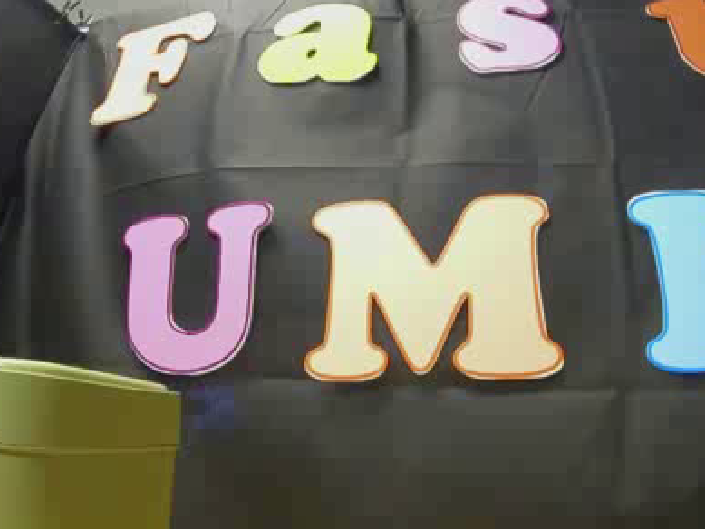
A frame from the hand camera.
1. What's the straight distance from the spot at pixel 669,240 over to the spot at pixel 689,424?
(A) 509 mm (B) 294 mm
B
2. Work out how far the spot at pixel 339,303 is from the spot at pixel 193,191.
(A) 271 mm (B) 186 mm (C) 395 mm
C
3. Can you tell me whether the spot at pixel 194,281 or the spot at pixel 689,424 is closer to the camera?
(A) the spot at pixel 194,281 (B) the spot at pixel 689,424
B
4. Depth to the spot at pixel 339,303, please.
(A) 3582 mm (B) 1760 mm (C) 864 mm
C
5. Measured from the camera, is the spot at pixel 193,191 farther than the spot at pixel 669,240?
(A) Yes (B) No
A
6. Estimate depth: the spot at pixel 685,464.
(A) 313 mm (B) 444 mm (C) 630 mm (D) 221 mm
C
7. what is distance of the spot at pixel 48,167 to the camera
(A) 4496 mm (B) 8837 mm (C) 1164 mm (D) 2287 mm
C
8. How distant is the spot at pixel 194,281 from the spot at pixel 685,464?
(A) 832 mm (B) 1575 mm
A
